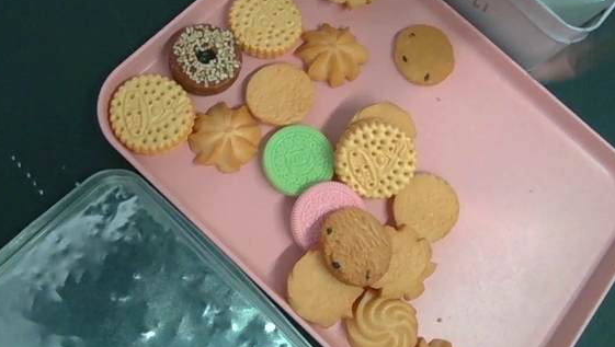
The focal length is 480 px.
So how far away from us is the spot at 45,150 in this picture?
268 mm, roughly.
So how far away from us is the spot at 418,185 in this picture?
296 mm, roughly.
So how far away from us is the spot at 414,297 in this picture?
271 mm, roughly.
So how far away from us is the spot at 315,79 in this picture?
302 mm, roughly.
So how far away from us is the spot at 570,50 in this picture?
347 mm, roughly.
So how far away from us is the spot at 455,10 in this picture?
320 mm, roughly.
